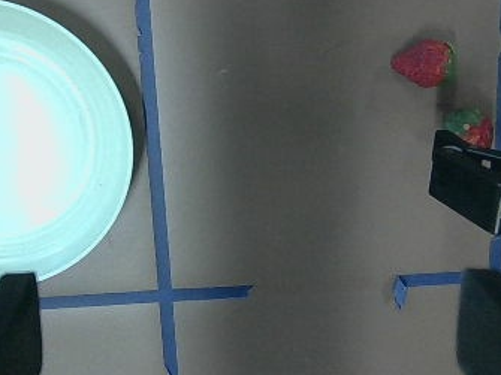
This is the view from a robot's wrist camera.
What's the minimum gripper opening that fits around the strawberry at 426,63?
A) 10 mm
B) 32 mm
C) 59 mm
D) 18 mm
B
